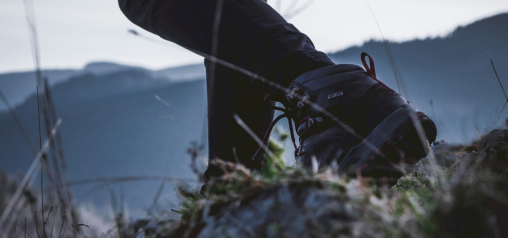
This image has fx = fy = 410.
how long is the thing, the red pull loop on boot at (x=372, y=69)
Report lengths in cm. Use a full sentence.

The maximum extent of the red pull loop on boot at (x=372, y=69) is roughly 8.6cm.

Now find how far the boot sole at (x=392, y=145) is from the red pull loop on boot at (x=372, y=69). Report lengths in cm. Use a full sentence.

The actual distance between the red pull loop on boot at (x=372, y=69) and the boot sole at (x=392, y=145) is close to 16.8cm.

